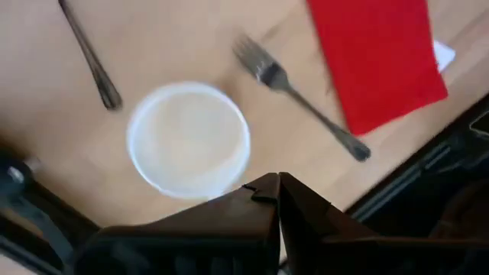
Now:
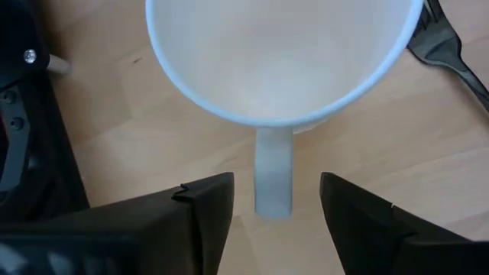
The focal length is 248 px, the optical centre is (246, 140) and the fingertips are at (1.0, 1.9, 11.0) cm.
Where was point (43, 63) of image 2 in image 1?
[28, 173]
